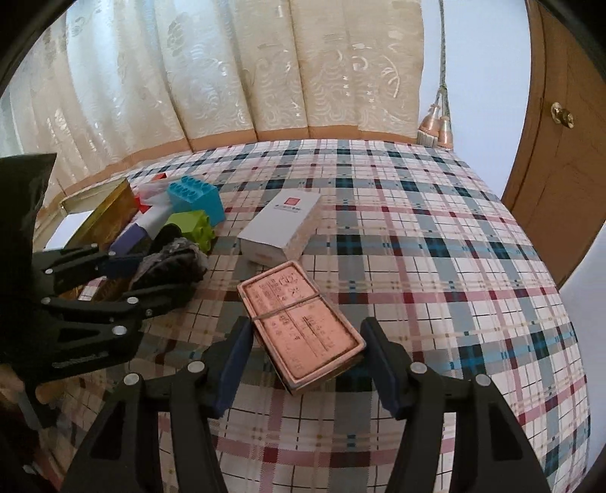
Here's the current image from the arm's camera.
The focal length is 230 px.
Operator: camera to the point at (484, 212) longer than camera to the point at (129, 324)? Answer yes or no.
Robot: Yes
Operator: Tell me how far it is between the point at (129, 324) and the pink flat box at (303, 327).
Robot: ~9.3 cm
Operator: Check whether the white box at (281, 227) lies at a greater depth than the pink flat box at (303, 327). Answer yes or no.
Robot: Yes
Operator: I'd like to know which is nearer the camera: the point at (466, 219) or the point at (130, 352).
Robot: The point at (130, 352)
